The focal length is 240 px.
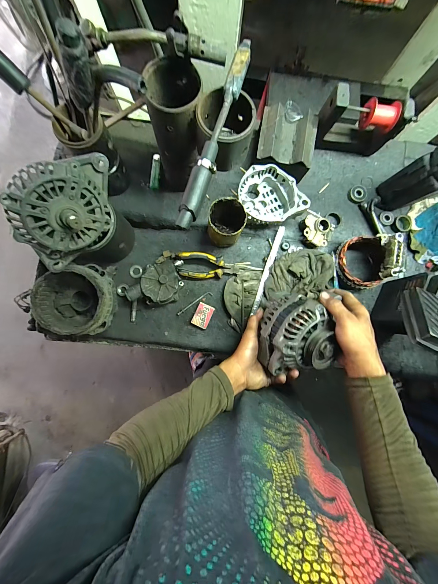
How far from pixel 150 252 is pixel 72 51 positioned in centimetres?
34.7

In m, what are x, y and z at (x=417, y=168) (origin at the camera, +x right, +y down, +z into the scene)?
(0.406, -0.252, 0.493)

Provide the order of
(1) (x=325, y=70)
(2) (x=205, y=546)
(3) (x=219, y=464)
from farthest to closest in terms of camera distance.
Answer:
1. (1) (x=325, y=70)
2. (3) (x=219, y=464)
3. (2) (x=205, y=546)

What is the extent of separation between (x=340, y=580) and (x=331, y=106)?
0.664 meters

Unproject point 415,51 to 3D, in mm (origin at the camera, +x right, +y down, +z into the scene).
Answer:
(646, -792, 794)

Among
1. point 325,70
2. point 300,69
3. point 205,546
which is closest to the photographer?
point 205,546

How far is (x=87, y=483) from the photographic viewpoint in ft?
0.777

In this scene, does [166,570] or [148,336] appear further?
[148,336]

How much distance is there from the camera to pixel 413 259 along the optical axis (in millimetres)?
596

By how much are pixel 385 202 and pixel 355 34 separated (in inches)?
72.33

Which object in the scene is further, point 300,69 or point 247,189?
point 300,69

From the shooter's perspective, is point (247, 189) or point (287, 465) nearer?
point (287, 465)

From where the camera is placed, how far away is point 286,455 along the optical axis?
0.312 metres

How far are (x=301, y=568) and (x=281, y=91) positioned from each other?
107.0cm

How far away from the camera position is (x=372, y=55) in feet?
4.993

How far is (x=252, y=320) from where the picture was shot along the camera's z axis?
1.577ft

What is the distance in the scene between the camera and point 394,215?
0.591 metres

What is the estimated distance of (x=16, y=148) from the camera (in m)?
1.401

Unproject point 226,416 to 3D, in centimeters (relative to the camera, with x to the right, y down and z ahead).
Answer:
(1.2, 21.1, 40.8)

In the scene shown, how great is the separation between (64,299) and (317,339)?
508 millimetres

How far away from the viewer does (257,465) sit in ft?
0.873

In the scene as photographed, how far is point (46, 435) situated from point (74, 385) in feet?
0.973

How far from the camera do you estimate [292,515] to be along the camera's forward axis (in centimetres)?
22.5
